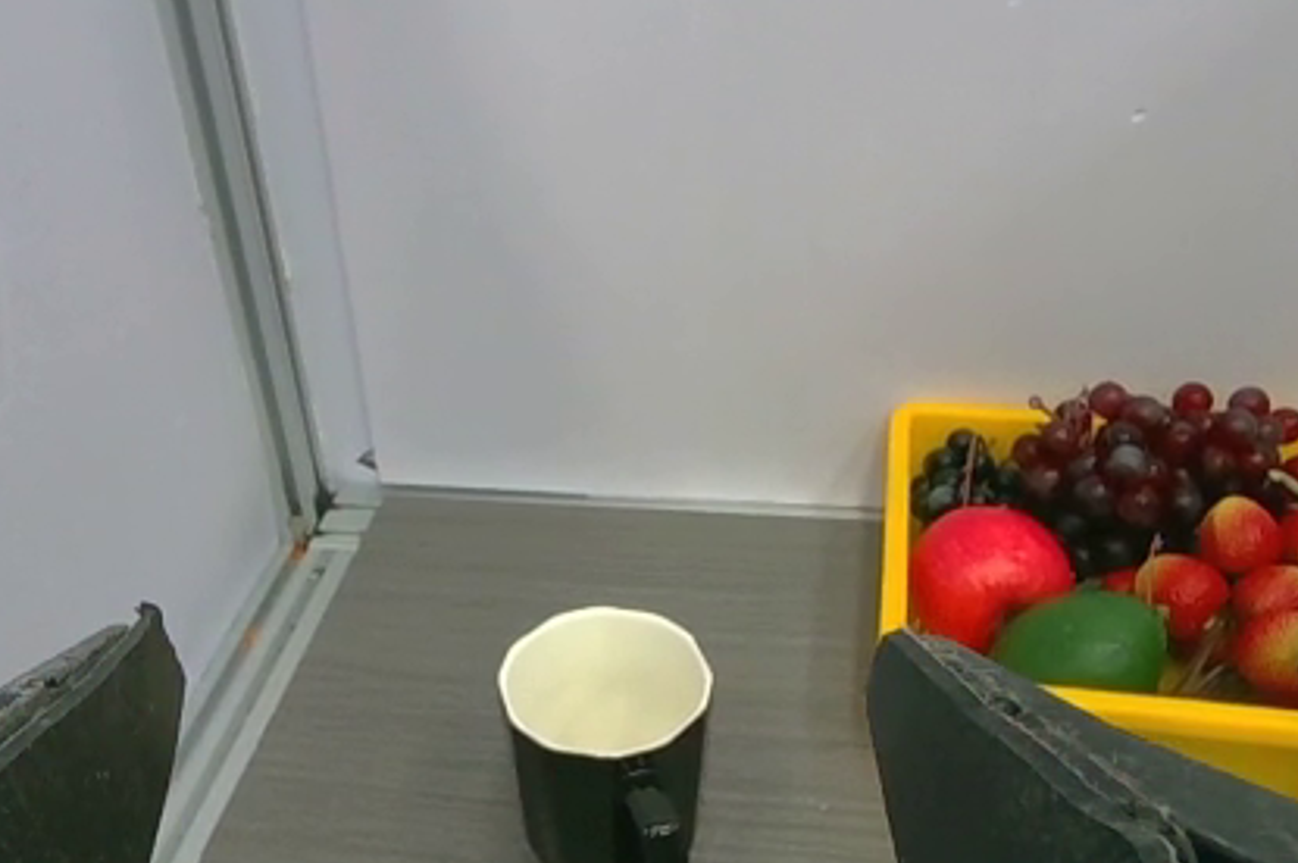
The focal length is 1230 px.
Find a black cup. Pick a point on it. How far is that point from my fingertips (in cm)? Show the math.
Where the fingertips would meet: pixel (532, 667), depth ≈ 14.9 cm
Black cup: pixel (602, 683), depth ≈ 51.7 cm
Ahead = object depth - fingertip depth = 51.7 - 14.9 = 36.8 cm
Right of the fingertips ≈ 2.1 cm
Down from the fingertips ≈ 5.2 cm
Straight-line distance = √(ahead² + right² + down²) = √(36.8² + 2.1² + 5.2²) = 37.2 cm
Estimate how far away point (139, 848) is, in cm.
13.4
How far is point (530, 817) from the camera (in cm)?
50.0
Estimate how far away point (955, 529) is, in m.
0.609
